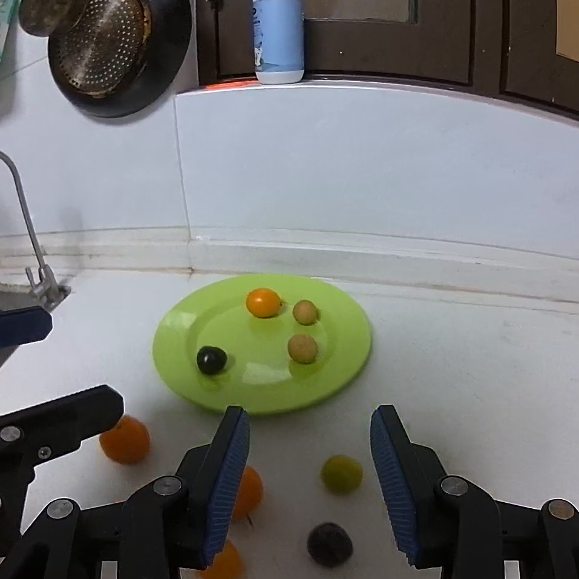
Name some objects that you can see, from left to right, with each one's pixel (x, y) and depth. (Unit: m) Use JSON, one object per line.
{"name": "dark purple fruit", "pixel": [210, 360], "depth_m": 0.330}
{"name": "orange fruit", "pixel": [250, 495], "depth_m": 0.218}
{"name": "green plate", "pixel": [259, 376], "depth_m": 0.340}
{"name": "orange fruit", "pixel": [261, 302], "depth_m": 0.401}
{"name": "dark purple fruit", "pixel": [328, 544], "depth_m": 0.196}
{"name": "green round fruit", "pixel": [340, 474], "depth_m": 0.241}

